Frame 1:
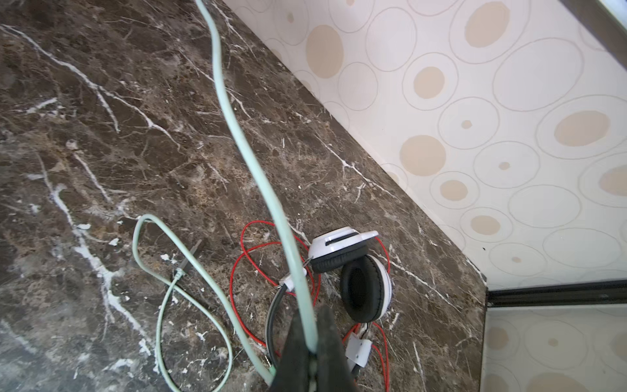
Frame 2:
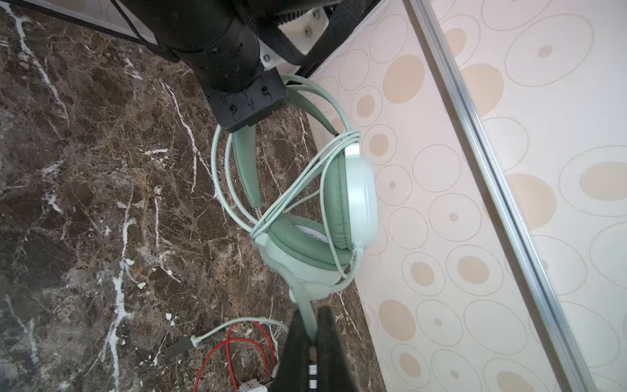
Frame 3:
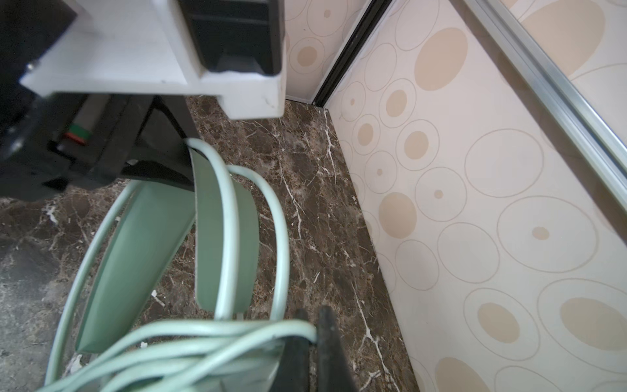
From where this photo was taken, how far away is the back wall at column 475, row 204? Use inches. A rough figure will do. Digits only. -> 16
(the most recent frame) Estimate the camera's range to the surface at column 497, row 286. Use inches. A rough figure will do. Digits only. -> 15
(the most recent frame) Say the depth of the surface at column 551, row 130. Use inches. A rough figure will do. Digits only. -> 12
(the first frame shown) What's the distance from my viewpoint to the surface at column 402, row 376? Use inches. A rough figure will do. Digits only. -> 15
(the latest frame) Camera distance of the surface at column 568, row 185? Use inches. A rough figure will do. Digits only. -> 12
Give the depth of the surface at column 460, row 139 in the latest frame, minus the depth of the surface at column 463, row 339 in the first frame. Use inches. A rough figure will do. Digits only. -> -3
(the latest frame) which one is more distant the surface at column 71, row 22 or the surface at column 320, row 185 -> surface at column 320, row 185
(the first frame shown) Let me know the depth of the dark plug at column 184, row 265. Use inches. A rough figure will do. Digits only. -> 12
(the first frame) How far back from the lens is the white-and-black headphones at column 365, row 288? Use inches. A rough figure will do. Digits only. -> 14
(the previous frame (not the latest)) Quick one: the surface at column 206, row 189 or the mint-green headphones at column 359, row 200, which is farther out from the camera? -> surface at column 206, row 189
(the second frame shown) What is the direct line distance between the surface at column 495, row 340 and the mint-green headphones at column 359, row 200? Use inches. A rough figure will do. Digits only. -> 21
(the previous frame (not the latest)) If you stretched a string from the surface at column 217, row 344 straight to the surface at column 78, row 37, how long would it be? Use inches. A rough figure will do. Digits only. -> 22
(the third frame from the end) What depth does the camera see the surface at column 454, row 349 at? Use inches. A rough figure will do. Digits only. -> 18
